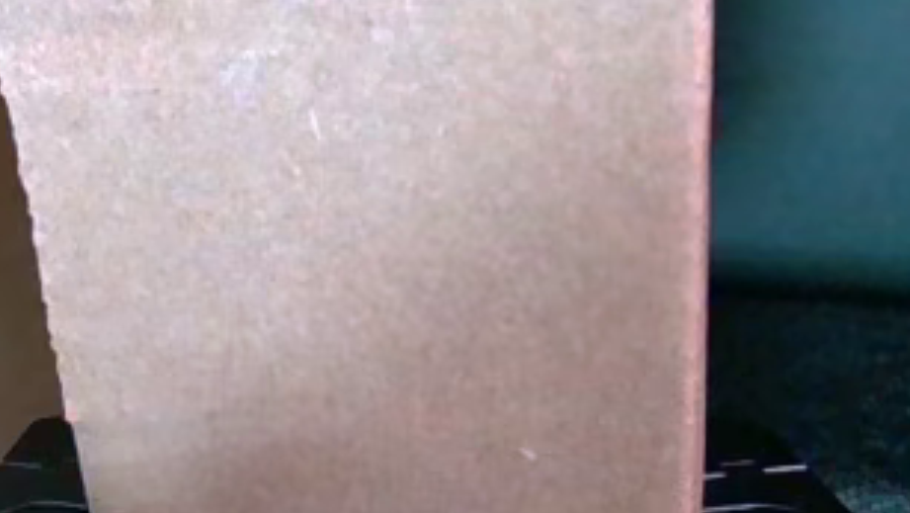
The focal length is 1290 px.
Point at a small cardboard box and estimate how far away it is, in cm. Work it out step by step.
Location: (357, 212)
Edges: (42, 283), (703, 283)
Span in the image = 703 − 42 = 661 px
Real span ≈ 5.7 cm
Depth = focal length × real span / span in the image = 1290 × 5.7 / 661 = 11.1 cm
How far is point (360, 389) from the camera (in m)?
0.114
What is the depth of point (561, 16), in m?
0.099
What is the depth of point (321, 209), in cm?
10.8
